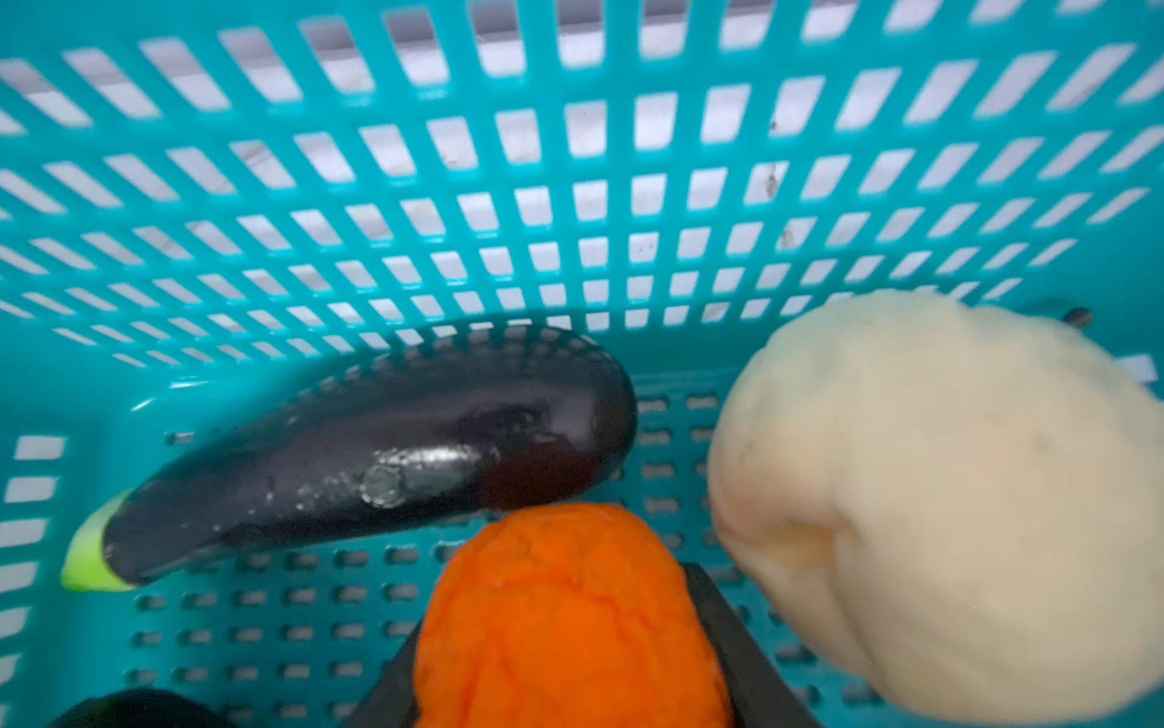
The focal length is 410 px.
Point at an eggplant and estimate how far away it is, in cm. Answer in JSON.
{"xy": [495, 418], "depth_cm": 8.9}
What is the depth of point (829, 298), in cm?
10.4
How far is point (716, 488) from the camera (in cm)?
9.5
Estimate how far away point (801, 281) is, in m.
0.098
